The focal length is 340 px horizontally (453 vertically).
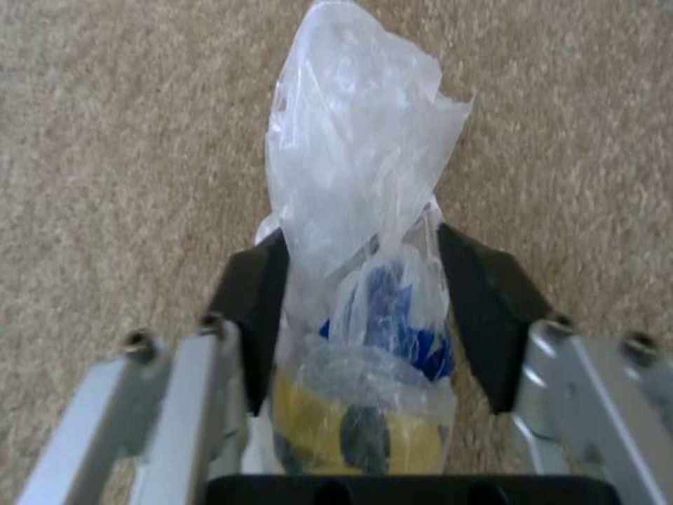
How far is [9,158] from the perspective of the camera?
0.596ft

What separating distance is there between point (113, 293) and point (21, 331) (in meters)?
0.048

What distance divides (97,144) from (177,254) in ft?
0.232

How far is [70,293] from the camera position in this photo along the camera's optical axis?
0.158 metres

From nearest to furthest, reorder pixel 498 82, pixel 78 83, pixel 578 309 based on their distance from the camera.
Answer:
pixel 578 309
pixel 498 82
pixel 78 83

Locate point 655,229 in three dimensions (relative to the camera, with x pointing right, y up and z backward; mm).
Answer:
(122, 6, -126)

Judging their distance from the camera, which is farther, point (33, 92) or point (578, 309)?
point (33, 92)

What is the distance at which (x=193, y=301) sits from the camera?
0.148m

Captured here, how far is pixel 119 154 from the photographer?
17.1 centimetres

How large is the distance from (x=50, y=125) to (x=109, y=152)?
0.140 ft

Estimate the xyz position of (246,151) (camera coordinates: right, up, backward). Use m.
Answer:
(-0.043, 0.036, -0.161)

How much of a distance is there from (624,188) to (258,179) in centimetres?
15.3

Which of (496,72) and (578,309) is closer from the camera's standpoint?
(578,309)

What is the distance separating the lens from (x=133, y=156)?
0.170 metres

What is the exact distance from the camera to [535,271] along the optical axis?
0.424 feet

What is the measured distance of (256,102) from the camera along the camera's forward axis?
0.166 meters

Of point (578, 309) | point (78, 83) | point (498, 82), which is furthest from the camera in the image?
point (78, 83)

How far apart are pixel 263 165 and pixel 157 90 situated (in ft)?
0.236

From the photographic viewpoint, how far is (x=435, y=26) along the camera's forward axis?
0.160 meters

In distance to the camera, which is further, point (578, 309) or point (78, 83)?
point (78, 83)

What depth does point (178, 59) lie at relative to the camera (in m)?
0.179

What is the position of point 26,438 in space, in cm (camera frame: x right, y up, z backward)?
(-13.5, -6.1, -14.5)

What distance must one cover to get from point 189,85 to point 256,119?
42mm
